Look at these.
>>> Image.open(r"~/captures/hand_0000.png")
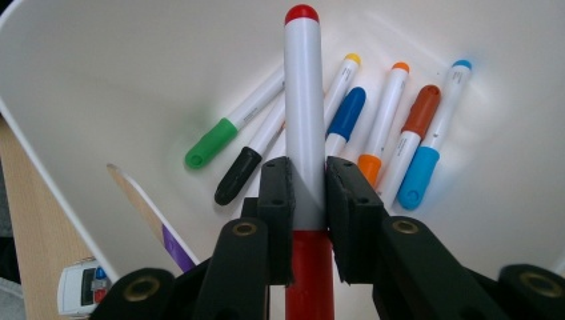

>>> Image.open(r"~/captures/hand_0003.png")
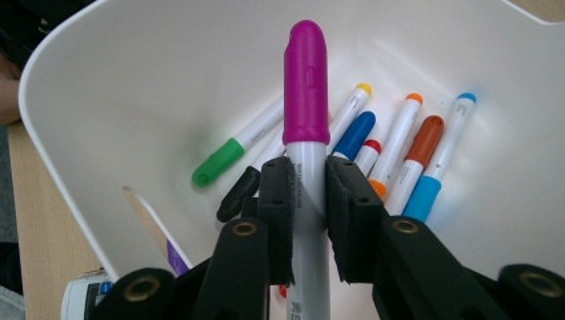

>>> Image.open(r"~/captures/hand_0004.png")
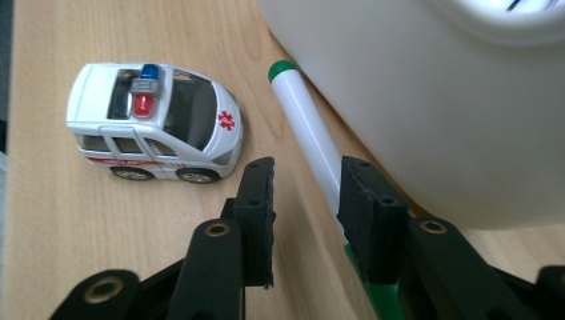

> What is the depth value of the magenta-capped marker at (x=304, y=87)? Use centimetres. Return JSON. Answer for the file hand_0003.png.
{"value_cm": 10.6}
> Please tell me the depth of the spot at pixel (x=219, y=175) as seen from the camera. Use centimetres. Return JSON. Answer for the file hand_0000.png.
{"value_cm": 23.2}
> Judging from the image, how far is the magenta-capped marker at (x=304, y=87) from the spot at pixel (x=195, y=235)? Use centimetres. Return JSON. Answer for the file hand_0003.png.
{"value_cm": 15.6}
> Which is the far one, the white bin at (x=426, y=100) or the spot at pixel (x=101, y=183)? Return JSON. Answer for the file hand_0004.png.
{"value": "spot at pixel (x=101, y=183)"}
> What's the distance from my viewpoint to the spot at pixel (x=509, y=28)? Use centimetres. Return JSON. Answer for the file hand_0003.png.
{"value_cm": 19.8}
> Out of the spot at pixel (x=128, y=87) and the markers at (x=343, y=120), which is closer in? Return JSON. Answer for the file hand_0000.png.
{"value": "spot at pixel (x=128, y=87)"}
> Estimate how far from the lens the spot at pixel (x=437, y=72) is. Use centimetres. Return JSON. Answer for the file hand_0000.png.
{"value_cm": 24.6}
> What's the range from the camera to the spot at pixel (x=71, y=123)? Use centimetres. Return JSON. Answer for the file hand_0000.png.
{"value_cm": 12.3}
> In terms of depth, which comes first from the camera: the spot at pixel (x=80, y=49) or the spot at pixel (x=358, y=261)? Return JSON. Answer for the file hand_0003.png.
{"value": "spot at pixel (x=358, y=261)"}
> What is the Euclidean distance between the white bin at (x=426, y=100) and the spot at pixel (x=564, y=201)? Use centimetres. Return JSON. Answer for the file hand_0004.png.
{"value_cm": 4.2}
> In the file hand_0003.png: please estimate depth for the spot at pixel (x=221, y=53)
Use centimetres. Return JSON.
{"value_cm": 18.4}
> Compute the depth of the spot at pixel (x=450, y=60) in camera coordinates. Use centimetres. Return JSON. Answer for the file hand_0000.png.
{"value_cm": 24.4}
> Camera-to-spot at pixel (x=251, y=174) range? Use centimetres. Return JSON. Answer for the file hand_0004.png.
{"value_cm": 8.5}
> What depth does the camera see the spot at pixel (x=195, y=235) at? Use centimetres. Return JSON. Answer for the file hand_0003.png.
{"value_cm": 21.6}
